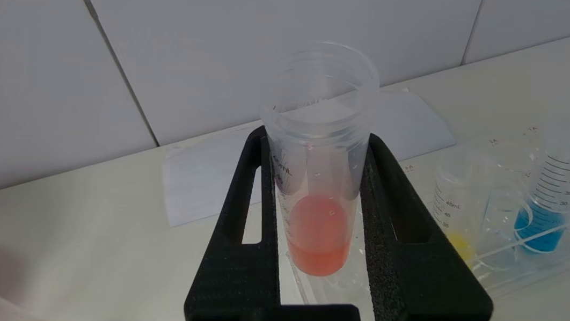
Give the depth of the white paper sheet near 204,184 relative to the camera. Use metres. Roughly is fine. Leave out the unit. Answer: 0.35
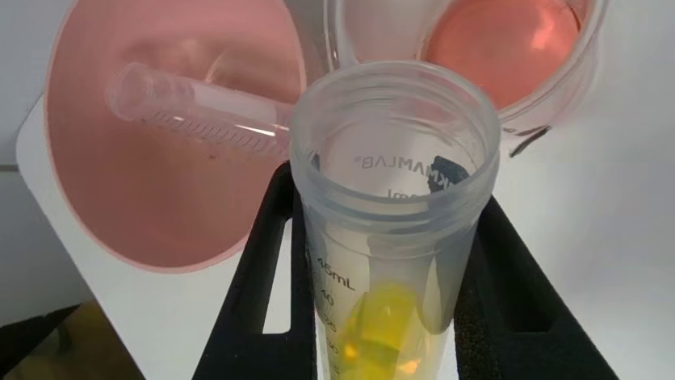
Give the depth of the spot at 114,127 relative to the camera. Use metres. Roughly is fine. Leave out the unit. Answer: 0.29
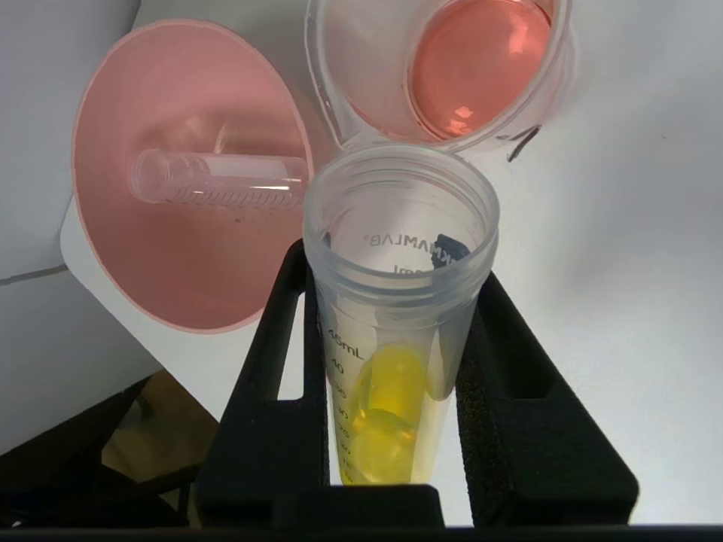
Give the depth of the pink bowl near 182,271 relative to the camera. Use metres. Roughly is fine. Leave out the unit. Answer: 0.28
